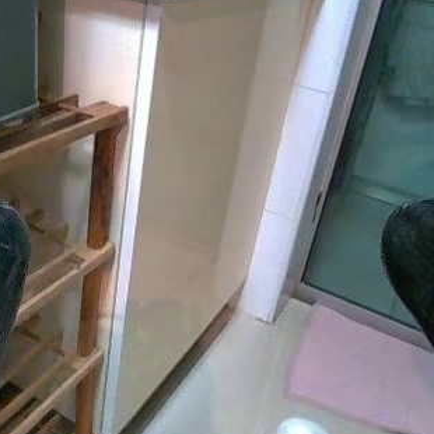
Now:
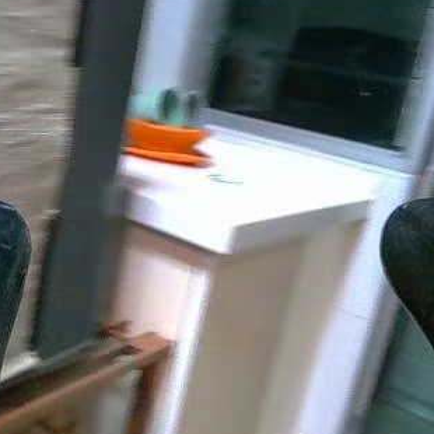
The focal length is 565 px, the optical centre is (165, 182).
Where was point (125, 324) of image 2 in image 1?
[73, 97]
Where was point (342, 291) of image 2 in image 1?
[304, 66]
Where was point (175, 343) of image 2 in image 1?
[131, 111]
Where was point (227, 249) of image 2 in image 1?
out of view
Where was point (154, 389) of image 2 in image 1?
[114, 161]
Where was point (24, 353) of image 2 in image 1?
out of view
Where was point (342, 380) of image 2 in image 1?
[306, 156]
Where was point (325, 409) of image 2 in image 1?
[290, 186]
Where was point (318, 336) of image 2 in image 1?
[281, 115]
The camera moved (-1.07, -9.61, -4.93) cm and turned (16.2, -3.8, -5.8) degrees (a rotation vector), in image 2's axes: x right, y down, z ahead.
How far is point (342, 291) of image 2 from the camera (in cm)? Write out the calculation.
In image 1: (304, 66)
Lens distortion: small
With the camera's turn undone = (304, 66) rotated by (-16.2, 3.8, 5.8) degrees = (345, 243)
Parallax in y = 243 - 291 = -48 px
Pixels from centre = 243 - 182 = 61 px
Depth = (focal length * move down - pixels from centre * move ahead) / parallax = (565 * (-9.61) - 61 * (-4.93)) / (-48) = (-5429.65 - (-300.73)) / (-48) = -5128.92 / (-48) = 106.9 cm
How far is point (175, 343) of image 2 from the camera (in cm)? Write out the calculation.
In image 1: (131, 111)
Lens distortion: small
With the camera's turn undone = (131, 111) rotated by (-16.2, 3.8, 5.8) degrees = (168, 270)
Parallax in y = 270 - 343 = -73 px
Pixels from centre = 270 - 182 = 88 px
Depth = (focal length * move down - pixels from centre * move ahead) / parallax = (565 * (-9.61) - 88 * (-4.93)) / (-73) = (-5429.65 - (-433.84)) / (-73) = -4995.81 / (-73) = 68.4 cm
